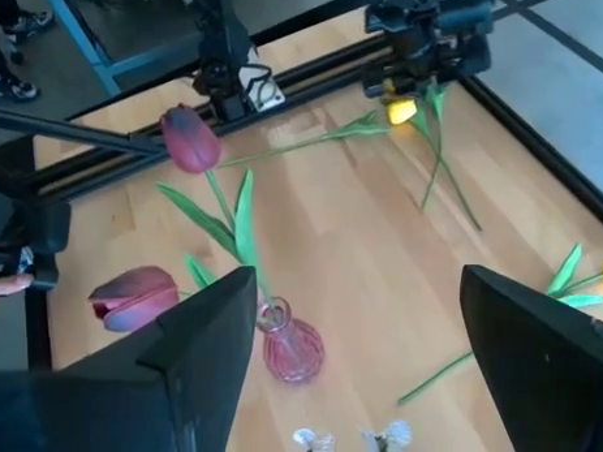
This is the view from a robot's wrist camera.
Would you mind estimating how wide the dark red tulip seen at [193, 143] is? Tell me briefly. Just about 31mm.
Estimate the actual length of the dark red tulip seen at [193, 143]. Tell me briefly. 44mm or so.
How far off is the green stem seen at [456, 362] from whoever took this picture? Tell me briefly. It's about 481mm away.
